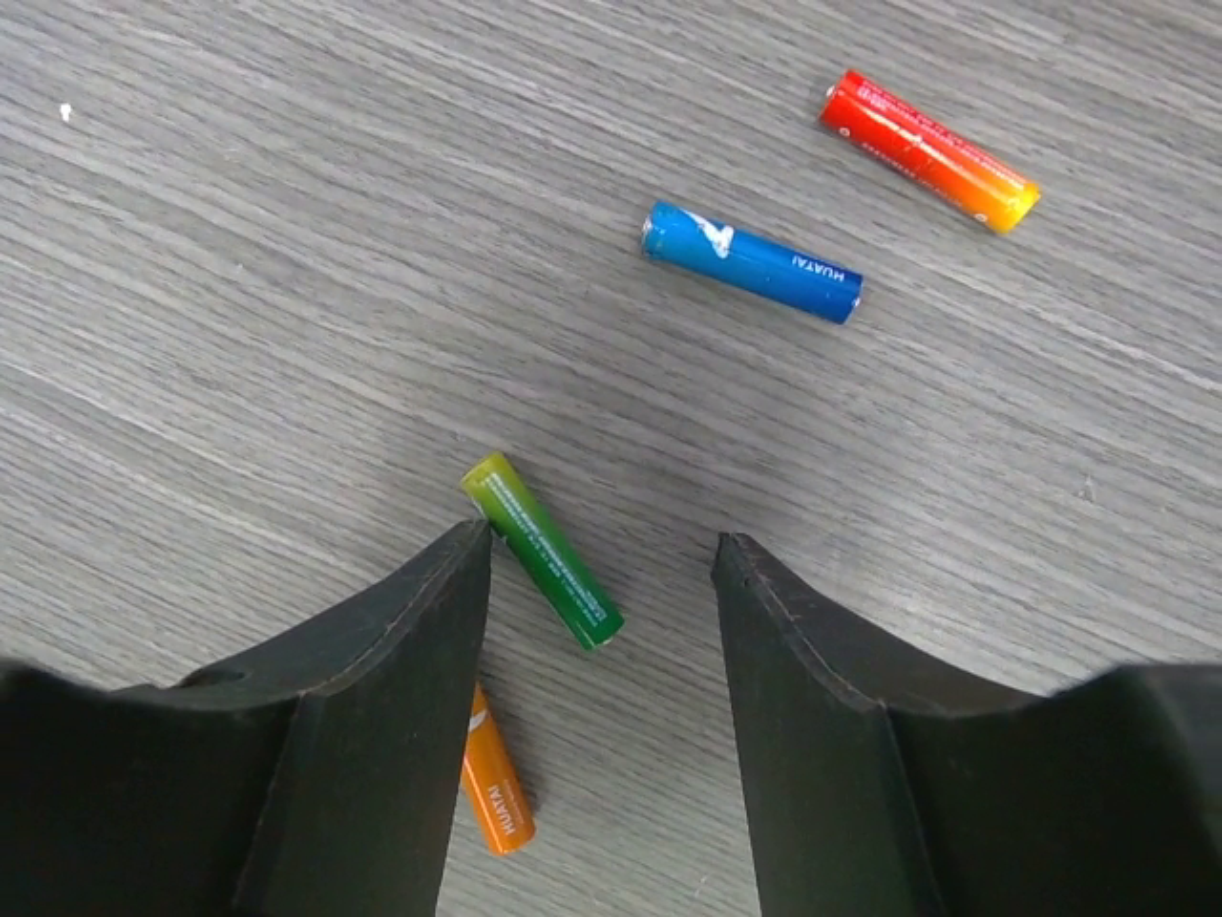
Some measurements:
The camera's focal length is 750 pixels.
[request] Give me the longest visible dimension of the green battery located at 493,486.
[reply] Roughly 4.3 cm.
[request] What is the longest dimension of the blue battery located at 722,253?
[reply] Roughly 4.2 cm.
[request] Measure the orange battery located at 863,113 for me, longest side.
[reply] Roughly 4.3 cm.
[request] Say how far the green battery located at 493,486 is from the blue battery located at 722,253.
[reply] Roughly 6.3 cm.
